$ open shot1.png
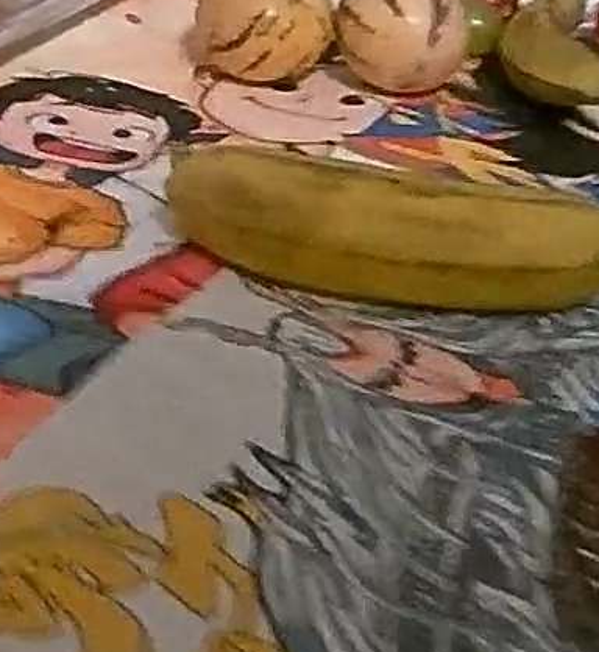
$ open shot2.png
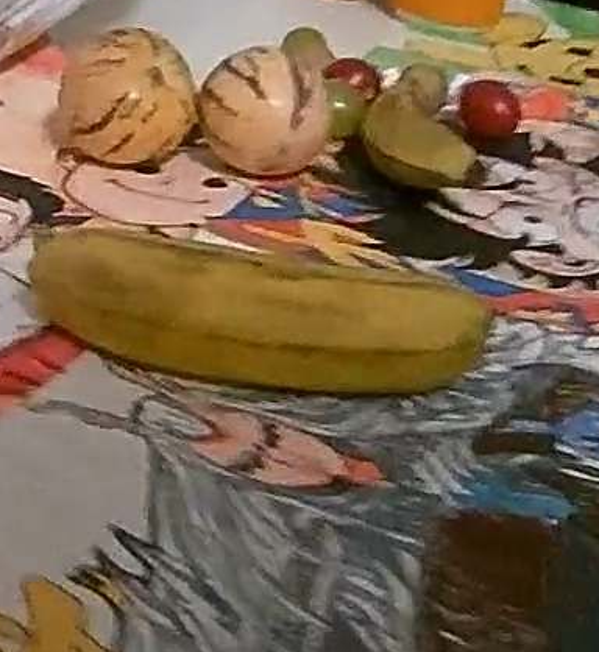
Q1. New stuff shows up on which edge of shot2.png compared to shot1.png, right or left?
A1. right

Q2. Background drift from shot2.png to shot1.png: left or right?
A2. right

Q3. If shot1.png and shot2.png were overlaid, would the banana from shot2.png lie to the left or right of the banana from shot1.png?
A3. left

